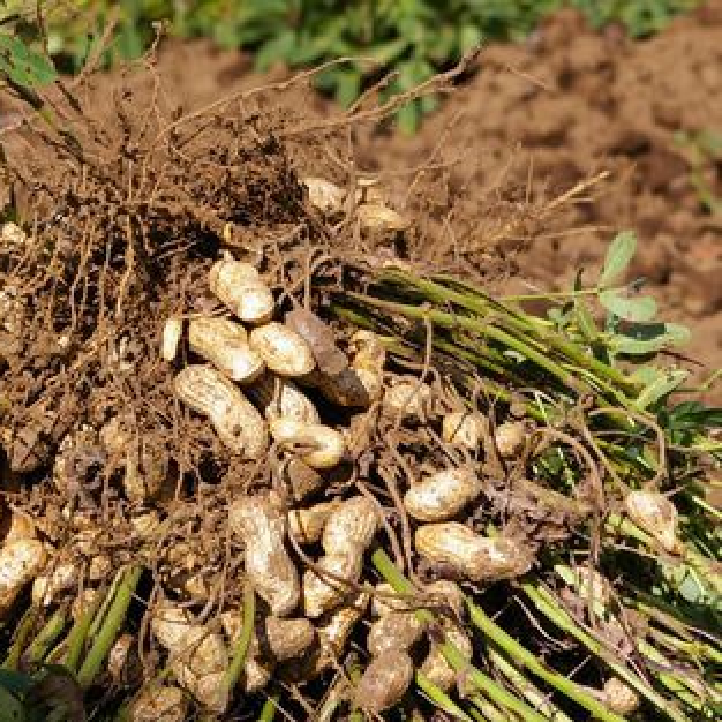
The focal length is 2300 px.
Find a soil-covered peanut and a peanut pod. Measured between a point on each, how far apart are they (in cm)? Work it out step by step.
Soil-covered peanut: at (266, 550), depth ≈ 76.6 cm
Peanut pod: at (224, 409), depth ≈ 78.7 cm
Difference across the image ≈ 4.9 cm
Depth difference = 78.7 - 76.6 = 2.1 cm
Total distance = √(difference across the image² + depth difference²) = √(4.9² + 2.1²) = 5.3 cm
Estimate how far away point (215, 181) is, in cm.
82.1
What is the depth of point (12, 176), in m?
0.82
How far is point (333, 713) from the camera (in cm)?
78.9
